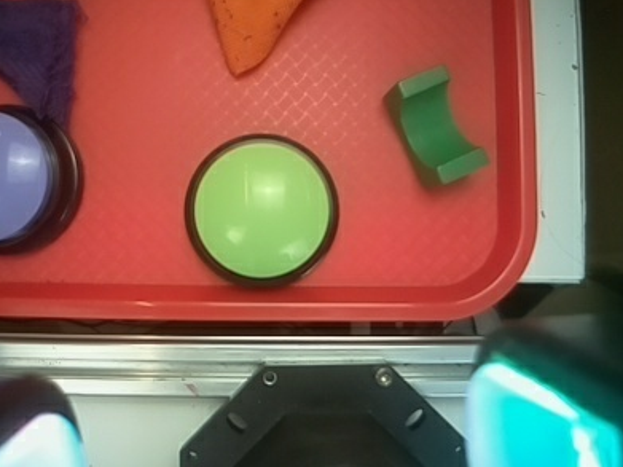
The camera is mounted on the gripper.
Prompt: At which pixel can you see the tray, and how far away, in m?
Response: column 464, row 282, 0.306 m

